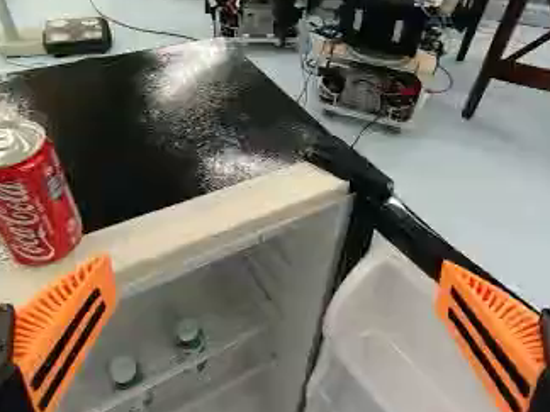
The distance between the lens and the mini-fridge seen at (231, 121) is 19.0 inches.
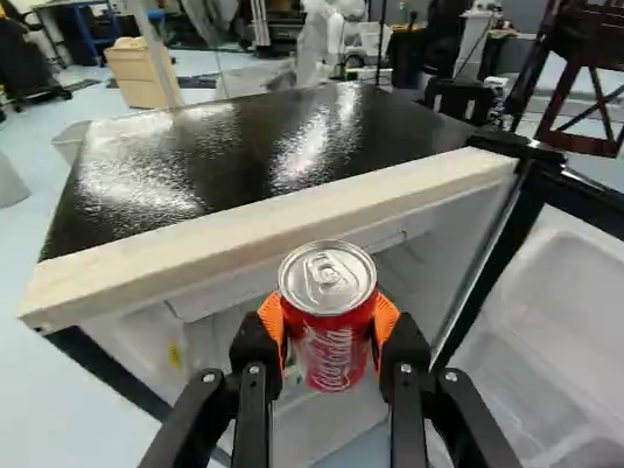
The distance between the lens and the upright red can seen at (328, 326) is 5.7 inches.
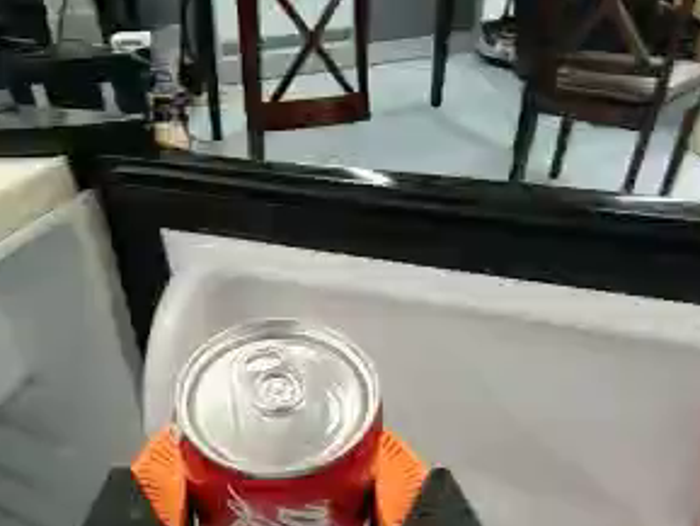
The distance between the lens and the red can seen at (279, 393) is 6.2 inches.
